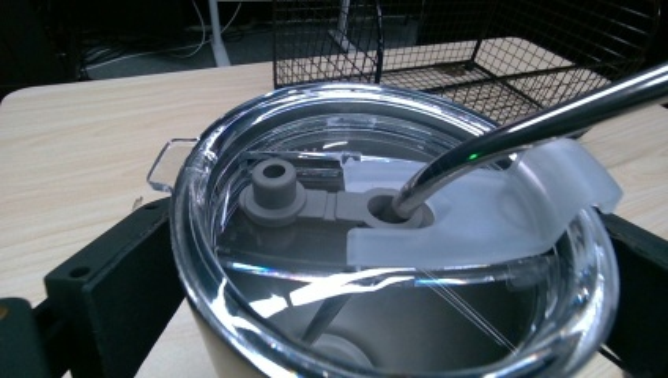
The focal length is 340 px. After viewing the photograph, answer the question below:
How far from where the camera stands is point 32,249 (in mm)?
233

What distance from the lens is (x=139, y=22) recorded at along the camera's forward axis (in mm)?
1628

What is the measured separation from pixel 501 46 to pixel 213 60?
1563 millimetres

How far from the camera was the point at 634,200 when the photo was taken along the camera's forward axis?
336 millimetres

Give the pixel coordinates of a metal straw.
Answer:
(534, 125)

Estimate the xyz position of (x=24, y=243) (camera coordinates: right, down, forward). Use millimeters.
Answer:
(-215, 38, 236)

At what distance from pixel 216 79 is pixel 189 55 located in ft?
5.34

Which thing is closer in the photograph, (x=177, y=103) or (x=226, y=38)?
(x=177, y=103)

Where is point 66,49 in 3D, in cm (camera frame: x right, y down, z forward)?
(-117.3, -61.4, 148.8)

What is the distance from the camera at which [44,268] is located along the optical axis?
0.22 metres

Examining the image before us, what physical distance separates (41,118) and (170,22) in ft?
4.93

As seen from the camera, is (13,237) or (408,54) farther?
(408,54)

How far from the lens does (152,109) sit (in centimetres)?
36.8

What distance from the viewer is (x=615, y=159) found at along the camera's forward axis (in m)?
0.38

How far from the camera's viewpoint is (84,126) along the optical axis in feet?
1.10

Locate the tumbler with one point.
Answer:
(303,237)

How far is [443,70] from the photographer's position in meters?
0.52

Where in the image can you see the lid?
(260, 260)

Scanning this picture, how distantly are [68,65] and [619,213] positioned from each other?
1847mm

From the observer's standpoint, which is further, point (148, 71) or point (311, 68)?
point (148, 71)
